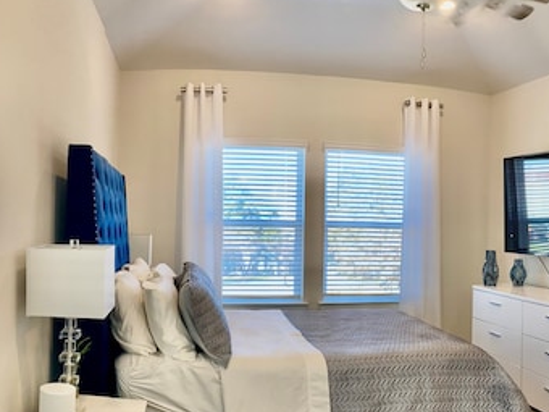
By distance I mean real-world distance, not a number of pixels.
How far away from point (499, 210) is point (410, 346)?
2805mm

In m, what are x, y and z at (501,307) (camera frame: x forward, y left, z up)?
(4.11, -1.74, -0.78)

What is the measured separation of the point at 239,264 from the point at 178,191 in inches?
31.3

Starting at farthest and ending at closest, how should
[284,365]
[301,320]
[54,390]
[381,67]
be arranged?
1. [381,67]
2. [301,320]
3. [284,365]
4. [54,390]

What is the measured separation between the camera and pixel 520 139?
4.81 m

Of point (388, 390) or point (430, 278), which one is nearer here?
point (388, 390)

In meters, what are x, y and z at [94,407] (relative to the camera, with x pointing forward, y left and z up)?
(2.26, 0.69, -0.79)

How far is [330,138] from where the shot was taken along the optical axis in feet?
16.6

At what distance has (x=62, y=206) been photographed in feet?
9.30

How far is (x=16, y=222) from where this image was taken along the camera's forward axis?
2142 millimetres

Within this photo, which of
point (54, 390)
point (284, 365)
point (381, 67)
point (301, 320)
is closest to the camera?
point (54, 390)

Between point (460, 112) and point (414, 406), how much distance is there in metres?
3.41

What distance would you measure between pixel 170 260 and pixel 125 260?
1046 millimetres

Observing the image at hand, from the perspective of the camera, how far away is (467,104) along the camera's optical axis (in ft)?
17.2

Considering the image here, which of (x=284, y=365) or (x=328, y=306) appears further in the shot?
(x=328, y=306)

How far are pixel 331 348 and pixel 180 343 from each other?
29.8 inches

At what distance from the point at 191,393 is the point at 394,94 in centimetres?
352

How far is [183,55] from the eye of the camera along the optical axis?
4.79 meters

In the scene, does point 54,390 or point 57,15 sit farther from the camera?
point 57,15

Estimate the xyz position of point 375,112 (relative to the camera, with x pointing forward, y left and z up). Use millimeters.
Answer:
(5112, -923, 841)

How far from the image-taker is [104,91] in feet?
13.4

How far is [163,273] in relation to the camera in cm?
340

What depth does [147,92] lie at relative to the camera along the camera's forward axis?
4.96 meters
